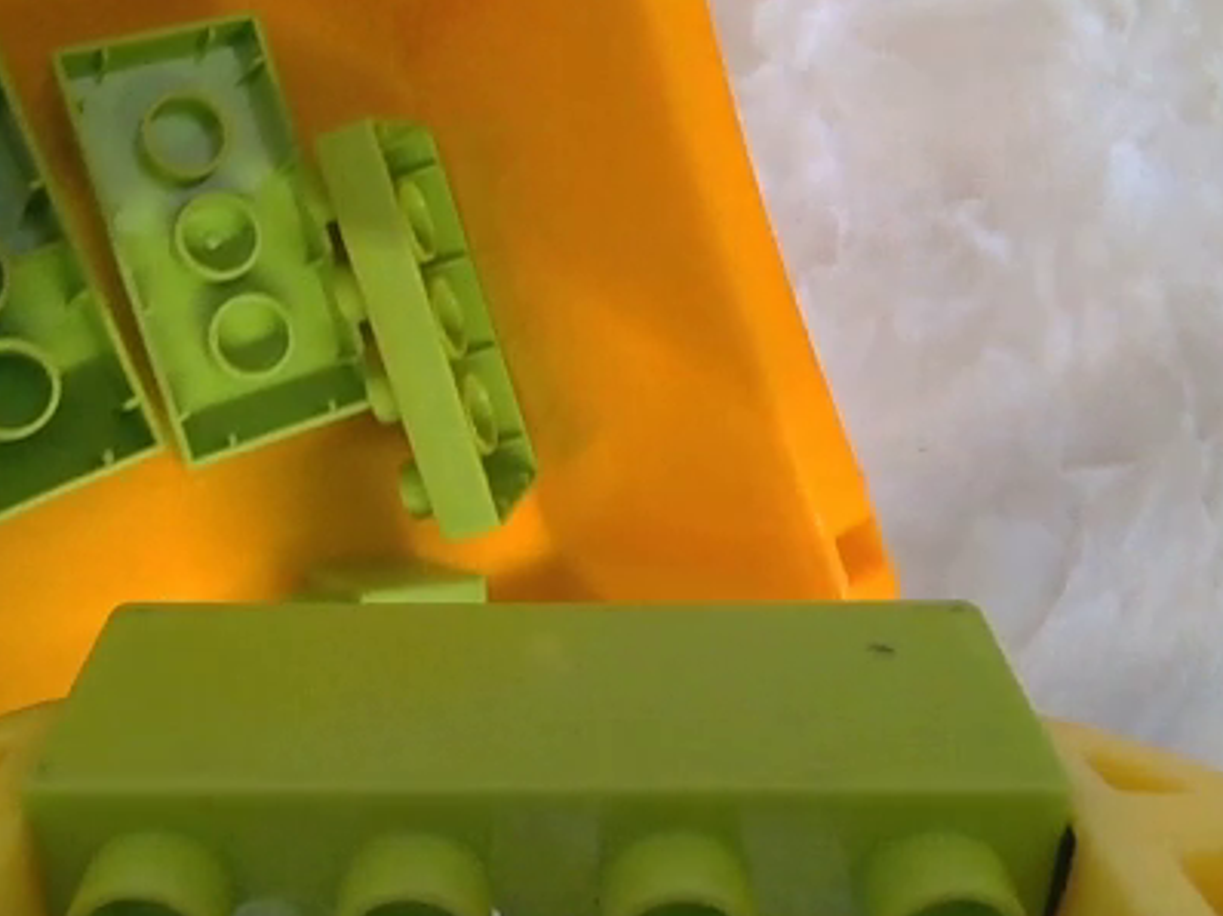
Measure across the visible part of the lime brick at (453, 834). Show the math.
Physical span ~ 6.1 cm
Edge pixels: (29, 834), (1077, 834)
Apparent span = 1077 - 29 = 1048 px
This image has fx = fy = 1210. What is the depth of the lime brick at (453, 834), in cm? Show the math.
Distance = focal length * physical span / apparent span = 1210 * 6.1 / 1048 = 7.0 cm
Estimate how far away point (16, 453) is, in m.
0.163
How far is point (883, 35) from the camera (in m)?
0.258
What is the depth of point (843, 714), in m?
0.075
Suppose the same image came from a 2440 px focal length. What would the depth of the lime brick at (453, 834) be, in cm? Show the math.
Distance = focal length * physical span / apparent span = 2440 * 6.1 / 1048 = 14.2 cm
